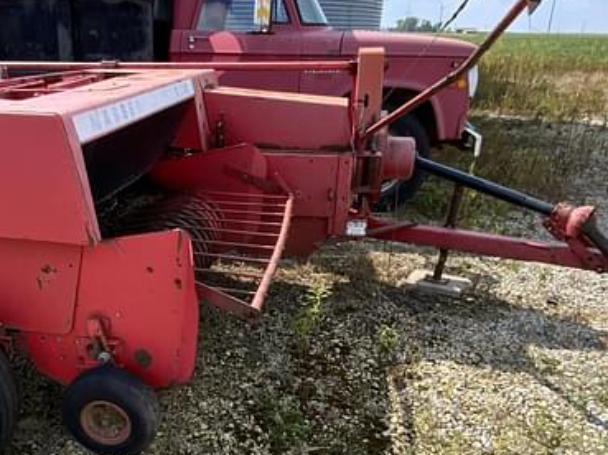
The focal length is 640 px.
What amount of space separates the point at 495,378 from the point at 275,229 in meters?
1.42

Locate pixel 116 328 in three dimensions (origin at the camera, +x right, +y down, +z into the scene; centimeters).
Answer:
(-67, 36, 219)

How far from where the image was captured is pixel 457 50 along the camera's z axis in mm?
6174

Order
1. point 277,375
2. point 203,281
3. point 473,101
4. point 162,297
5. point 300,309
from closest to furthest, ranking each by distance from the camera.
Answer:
point 162,297, point 203,281, point 277,375, point 300,309, point 473,101

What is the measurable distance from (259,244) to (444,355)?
1347 millimetres

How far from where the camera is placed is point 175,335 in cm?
216

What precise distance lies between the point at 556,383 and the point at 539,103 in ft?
30.0

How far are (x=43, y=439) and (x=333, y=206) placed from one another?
1811 millimetres

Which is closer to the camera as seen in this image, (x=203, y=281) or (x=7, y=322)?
(x=7, y=322)

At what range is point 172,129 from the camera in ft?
11.2

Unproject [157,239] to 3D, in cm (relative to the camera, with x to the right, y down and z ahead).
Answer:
(-48, 4, 206)

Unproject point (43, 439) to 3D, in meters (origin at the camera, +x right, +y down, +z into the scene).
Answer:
(-1.10, 0.90, 2.53)

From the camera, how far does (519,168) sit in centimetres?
749

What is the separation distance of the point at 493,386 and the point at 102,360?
6.74 feet

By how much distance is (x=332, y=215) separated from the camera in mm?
3388

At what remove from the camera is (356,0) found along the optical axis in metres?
12.0

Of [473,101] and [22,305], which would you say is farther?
[473,101]

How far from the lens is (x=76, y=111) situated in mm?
1962

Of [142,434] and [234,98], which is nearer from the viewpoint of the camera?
[142,434]

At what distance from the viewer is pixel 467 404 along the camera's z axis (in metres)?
3.15

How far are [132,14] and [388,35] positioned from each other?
226 centimetres

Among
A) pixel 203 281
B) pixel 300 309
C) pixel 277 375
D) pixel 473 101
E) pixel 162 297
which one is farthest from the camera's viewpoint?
pixel 473 101

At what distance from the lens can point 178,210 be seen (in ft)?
9.99
